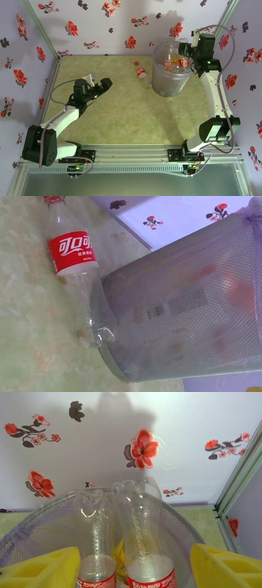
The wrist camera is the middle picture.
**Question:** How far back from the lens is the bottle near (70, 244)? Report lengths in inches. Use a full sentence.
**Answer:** The distance from the camera to the bottle near (70, 244) is 14.3in.

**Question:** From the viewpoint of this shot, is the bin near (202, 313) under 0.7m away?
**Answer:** yes

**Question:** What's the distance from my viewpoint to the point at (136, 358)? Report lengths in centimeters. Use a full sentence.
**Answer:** The point at (136, 358) appears at a camera distance of 42.4cm.

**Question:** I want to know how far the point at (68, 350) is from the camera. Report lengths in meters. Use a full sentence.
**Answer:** Along the camera's viewing axis, the point at (68, 350) is 0.365m out.

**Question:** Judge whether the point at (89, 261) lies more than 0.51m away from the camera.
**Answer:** no

